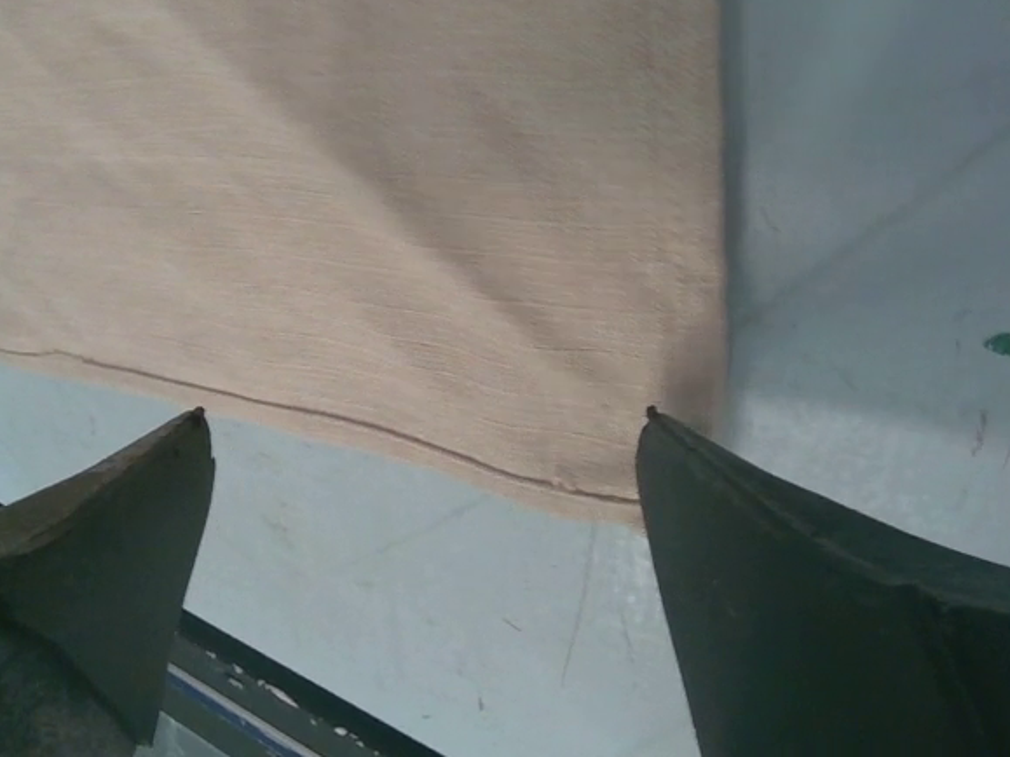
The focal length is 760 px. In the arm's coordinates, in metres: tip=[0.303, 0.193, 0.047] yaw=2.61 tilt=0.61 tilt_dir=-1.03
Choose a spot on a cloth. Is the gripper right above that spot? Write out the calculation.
Cloth: at (269, 168)
Going straight down, the gripper lands at: (499, 341)
Error right in the picture ≈ -0.062 m
Error up in the picture ≈ 0.030 m
Picture right, in the arm's axes = (cos(yaw), sin(yaw)) = (cos(2.61), sin(2.61)) = (-0.862, 0.507)
Picture up, in the arm's axes = (-sin(yaw), cos(yaw)) = (-0.507, -0.862)
Move = error right × picture right + error up × picture up = -0.062 × (-0.862, 0.507) + 0.030 × (-0.507, -0.862) = (0.038, -0.057) m
New position = tip + move = (0.303, 0.193) + (0.038, -0.057) = (0.341, 0.136) m
Length of the move = √(0.038² + (-0.057)²) = 0.069 m
Lined up (within 0.02 m)? 0.069 ≥ 0.02, so no
